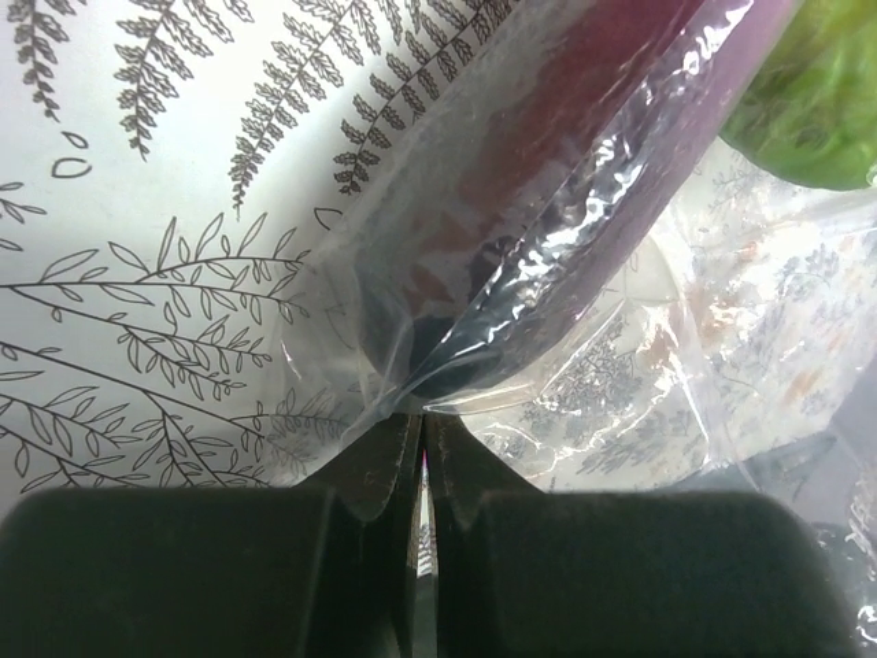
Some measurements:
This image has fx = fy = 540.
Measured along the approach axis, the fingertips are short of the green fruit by 3.5 cm.
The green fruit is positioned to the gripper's right.
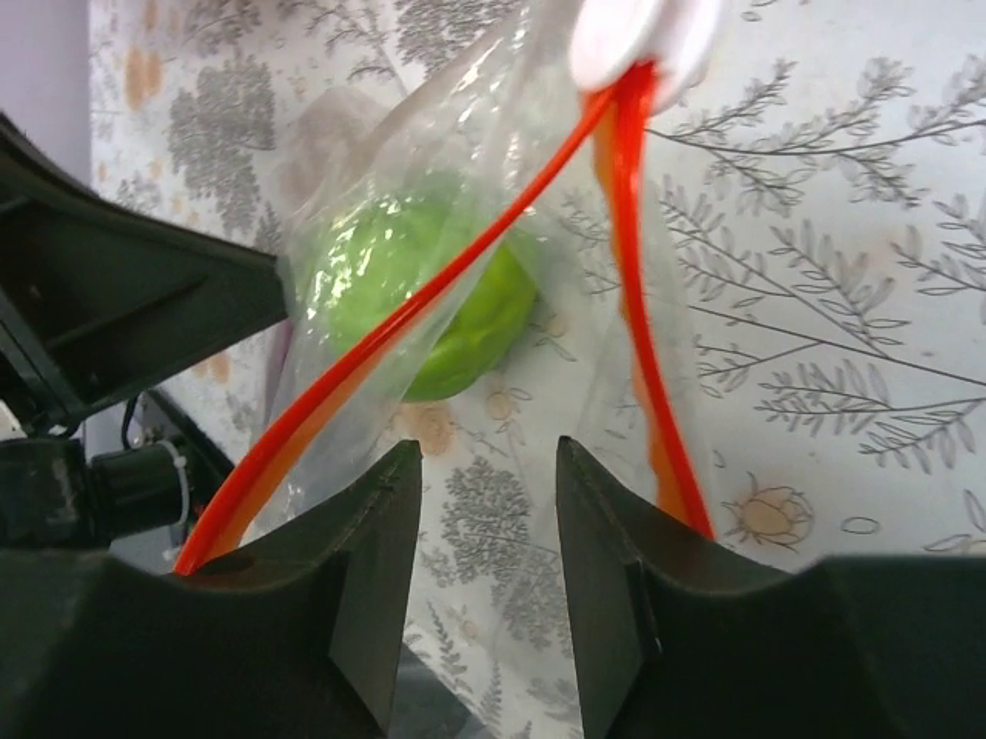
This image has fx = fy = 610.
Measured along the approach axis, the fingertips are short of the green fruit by 6.2 cm.
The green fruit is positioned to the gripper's left.
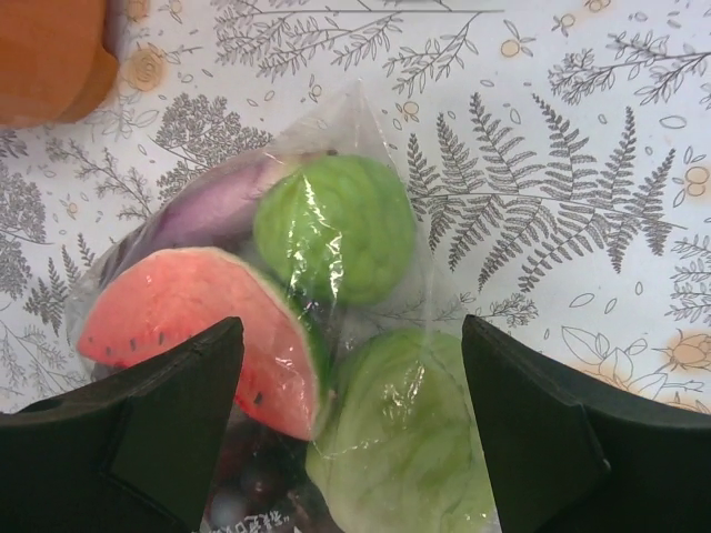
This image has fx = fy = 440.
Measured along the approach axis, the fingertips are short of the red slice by 4.3 cm.
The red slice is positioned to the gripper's left.
